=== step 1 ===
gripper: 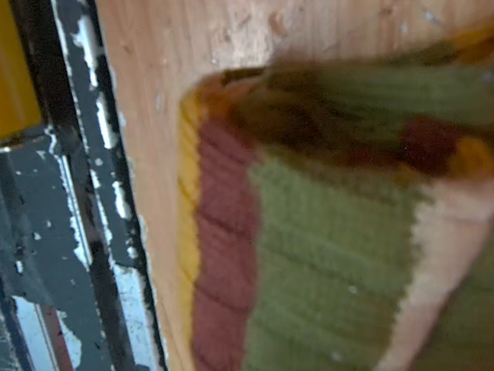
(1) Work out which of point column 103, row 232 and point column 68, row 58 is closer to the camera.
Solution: point column 68, row 58
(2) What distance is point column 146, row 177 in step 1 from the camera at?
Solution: approximately 106 millimetres
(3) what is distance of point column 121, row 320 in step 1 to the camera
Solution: approximately 139 millimetres
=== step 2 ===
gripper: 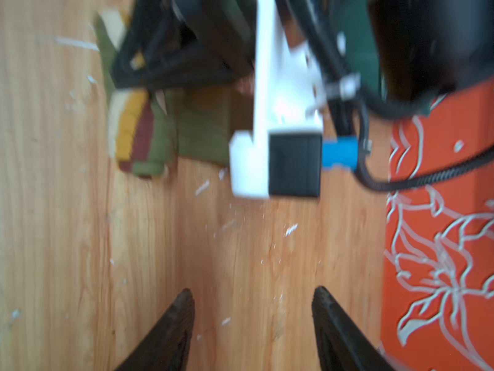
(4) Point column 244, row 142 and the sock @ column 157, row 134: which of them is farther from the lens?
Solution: the sock @ column 157, row 134
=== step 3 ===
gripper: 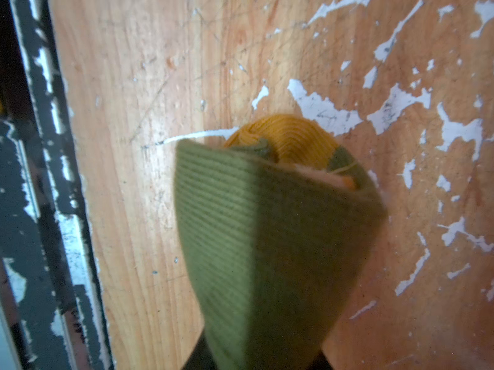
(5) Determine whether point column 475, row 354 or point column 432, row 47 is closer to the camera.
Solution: point column 432, row 47
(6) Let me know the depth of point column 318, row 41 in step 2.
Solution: approximately 88 millimetres
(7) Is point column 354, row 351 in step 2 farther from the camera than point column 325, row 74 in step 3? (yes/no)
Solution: no
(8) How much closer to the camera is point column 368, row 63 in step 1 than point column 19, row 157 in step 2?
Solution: 57 millimetres
